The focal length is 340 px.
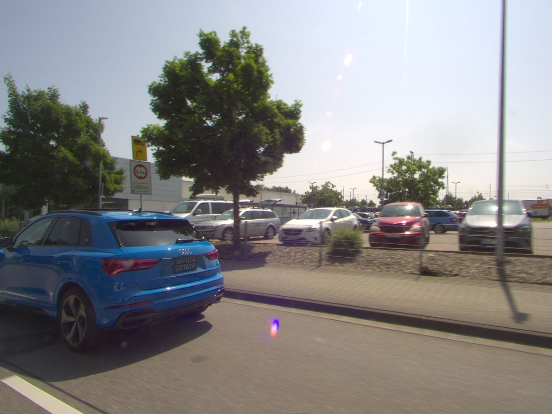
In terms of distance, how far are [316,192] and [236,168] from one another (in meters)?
41.9

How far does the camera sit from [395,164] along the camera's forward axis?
3144cm

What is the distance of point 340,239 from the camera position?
30.3 ft

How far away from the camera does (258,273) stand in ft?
27.0

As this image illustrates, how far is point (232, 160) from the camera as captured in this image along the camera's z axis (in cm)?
1049

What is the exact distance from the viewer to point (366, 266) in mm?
8399

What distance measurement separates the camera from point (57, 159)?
742 inches

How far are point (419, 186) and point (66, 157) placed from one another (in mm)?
24643

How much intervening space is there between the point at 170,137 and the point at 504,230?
31.6 feet

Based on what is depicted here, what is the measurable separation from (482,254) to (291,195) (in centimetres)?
6887

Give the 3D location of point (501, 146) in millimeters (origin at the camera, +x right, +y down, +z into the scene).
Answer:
(5166, -1337, 7456)

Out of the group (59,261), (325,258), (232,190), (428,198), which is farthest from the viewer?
(428,198)

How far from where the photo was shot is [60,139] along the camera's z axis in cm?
1908

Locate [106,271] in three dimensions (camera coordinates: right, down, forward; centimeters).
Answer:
(-176, 65, 365)

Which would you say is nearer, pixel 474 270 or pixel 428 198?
pixel 474 270

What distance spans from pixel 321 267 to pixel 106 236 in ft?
18.9

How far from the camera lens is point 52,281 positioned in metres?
4.28

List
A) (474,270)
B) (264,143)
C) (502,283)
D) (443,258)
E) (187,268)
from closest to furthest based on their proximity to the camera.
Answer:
(187,268), (502,283), (474,270), (443,258), (264,143)

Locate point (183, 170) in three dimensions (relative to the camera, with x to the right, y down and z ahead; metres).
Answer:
(-3.10, -1.19, 11.65)

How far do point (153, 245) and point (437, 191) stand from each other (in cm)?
3096

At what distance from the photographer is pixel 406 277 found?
7.24 metres

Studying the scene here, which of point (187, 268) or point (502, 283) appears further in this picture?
point (502, 283)

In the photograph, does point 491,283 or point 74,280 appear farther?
point 491,283
